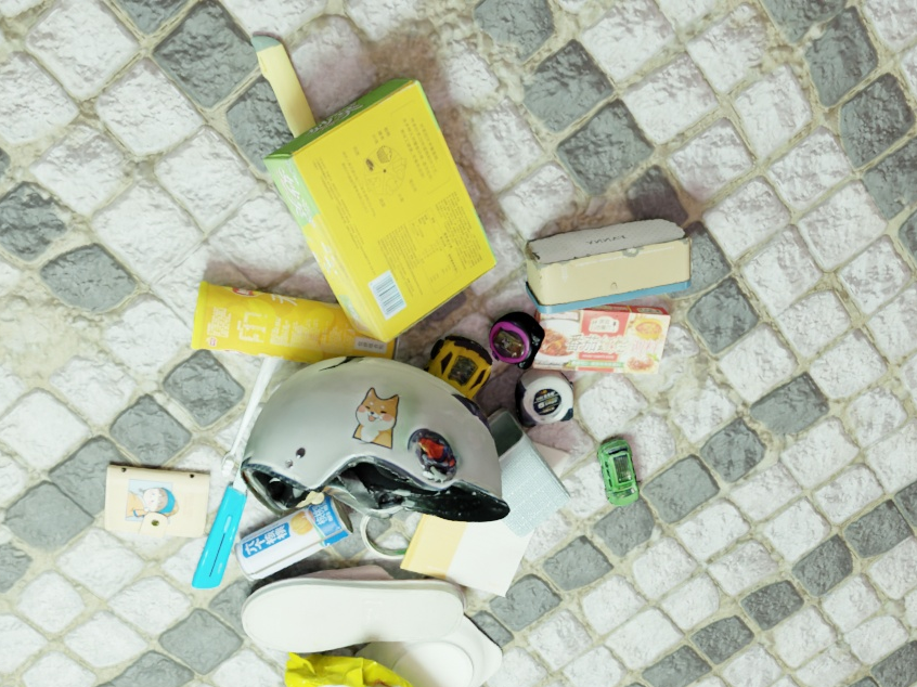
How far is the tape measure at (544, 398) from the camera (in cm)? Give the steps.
Opposite edges: (515, 398), (574, 398)
Physical size ≈ 6.9 cm
Size in the image = 574 − 515 = 59 px
Focal length ≈ 990 px
Depth = focal length × physical size ÷ size in the image = 990 × 6.9 ÷ 59 = 115.8 cm
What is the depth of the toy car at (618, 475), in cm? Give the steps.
Opposite edges: (611, 437), (626, 505)
Physical size ≈ 8.6 cm
Size in the image = √((626 − 611)² + (505 − 437)²) = 70 px
Depth = focal length × physical size ÷ size in the image = 990 × 8.6 ÷ 70 = 121.6 cm
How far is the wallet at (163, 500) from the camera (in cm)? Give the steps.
Opposite edges: (104, 496), (208, 506)
Physical size ≈ 12.0 cm
Size in the image = √((208 − 104)² + (506 − 496)²) = 104 px
Depth = focal length × physical size ÷ size in the image = 990 × 12.0 ÷ 104 = 114.2 cm
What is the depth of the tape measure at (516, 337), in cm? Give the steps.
Opposite edges: (524, 312), (504, 362)
Physical size ≈ 6.0 cm
Size in the image = √((524 − 504)² + (362 − 312)²) = 54 px
Depth = focal length × physical size ÷ size in the image = 990 × 6.0 ÷ 54 = 110.0 cm
